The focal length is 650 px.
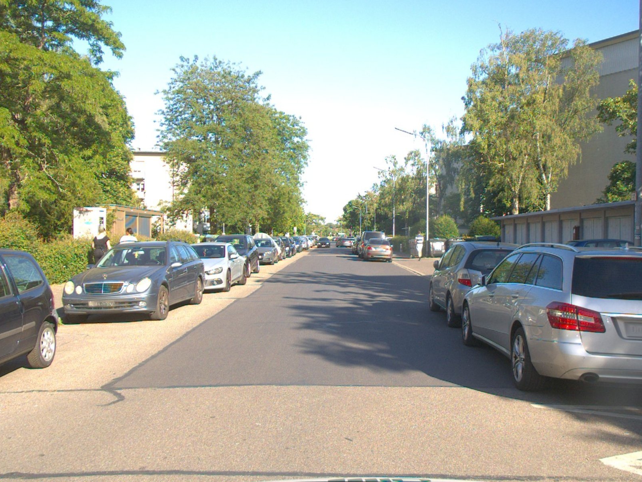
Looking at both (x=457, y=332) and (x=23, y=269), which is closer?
(x=23, y=269)

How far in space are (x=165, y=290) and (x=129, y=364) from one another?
15.1 feet

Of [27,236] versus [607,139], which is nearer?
[27,236]

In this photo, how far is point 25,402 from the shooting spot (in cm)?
634

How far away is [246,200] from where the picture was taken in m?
60.7

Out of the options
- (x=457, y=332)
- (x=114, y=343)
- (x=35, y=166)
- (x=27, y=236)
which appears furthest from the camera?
(x=35, y=166)

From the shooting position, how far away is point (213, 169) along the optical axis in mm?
57876

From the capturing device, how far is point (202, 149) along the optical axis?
59654 millimetres

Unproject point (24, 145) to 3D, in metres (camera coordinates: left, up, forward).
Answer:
(9.66, 2.97, 21.47)

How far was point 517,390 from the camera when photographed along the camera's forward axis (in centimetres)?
655

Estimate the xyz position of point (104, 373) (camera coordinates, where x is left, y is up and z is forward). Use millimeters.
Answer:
(2503, -1457, 7597)

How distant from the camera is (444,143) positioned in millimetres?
68032

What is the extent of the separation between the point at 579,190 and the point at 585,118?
18.4ft

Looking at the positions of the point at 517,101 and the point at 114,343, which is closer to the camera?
the point at 114,343

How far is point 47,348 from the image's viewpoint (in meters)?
7.99

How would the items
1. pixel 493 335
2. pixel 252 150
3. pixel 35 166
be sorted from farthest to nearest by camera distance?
1. pixel 252 150
2. pixel 35 166
3. pixel 493 335

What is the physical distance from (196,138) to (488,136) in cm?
3165

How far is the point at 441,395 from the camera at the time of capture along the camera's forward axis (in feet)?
20.9

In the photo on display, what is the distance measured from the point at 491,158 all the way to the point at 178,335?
40.8 metres

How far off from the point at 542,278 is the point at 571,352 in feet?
4.24

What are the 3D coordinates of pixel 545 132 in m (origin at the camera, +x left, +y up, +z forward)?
(-16.45, 7.60, 46.94)

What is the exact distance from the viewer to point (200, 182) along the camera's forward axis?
60433mm

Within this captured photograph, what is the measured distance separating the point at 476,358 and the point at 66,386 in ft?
16.3
